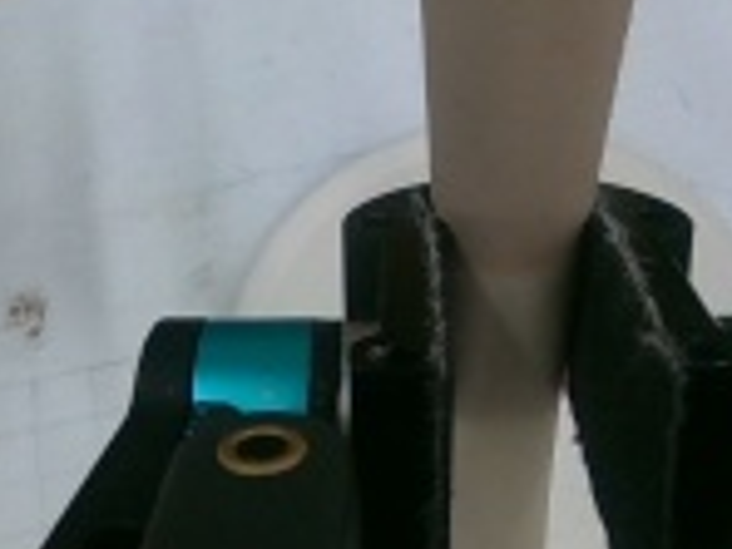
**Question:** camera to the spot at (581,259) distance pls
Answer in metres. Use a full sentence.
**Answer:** In camera coordinates, the spot at (581,259) has a depth of 0.108 m.

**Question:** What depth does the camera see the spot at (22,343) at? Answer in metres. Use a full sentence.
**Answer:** Looking through the camera, the spot at (22,343) is about 0.429 m away.

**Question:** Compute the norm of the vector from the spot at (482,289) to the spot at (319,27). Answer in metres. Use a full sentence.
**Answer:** A string stretched from the spot at (482,289) to the spot at (319,27) would measure 0.400 m.

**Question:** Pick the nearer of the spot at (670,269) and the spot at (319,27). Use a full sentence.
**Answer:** Of the spot at (670,269) and the spot at (319,27), the one in front from the camera's view is the spot at (670,269).

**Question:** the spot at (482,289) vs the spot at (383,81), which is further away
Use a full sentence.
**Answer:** Between the spot at (482,289) and the spot at (383,81), the greater distance from the camera belongs to the spot at (383,81).

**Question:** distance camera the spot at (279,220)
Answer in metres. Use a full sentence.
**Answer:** The picture puts the spot at (279,220) at a depth of 0.446 m.

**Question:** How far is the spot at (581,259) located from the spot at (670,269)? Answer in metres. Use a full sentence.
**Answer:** The actual distance between the spot at (581,259) and the spot at (670,269) is close to 0.016 m.

